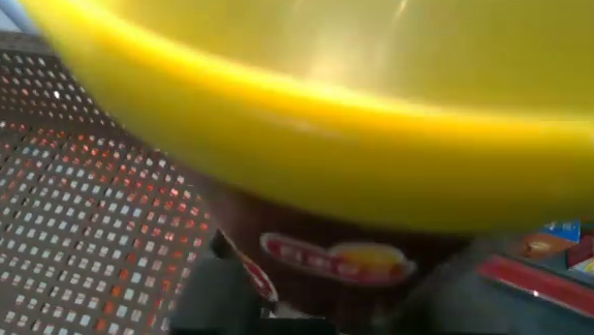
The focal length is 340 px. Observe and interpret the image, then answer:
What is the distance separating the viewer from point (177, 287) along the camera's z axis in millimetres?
216

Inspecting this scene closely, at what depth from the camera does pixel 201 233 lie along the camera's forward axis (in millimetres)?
234

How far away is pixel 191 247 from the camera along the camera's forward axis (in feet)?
0.749

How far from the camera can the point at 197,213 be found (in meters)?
0.243

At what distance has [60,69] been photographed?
24.7cm

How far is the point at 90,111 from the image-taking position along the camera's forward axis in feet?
0.887

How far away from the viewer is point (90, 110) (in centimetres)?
26.9
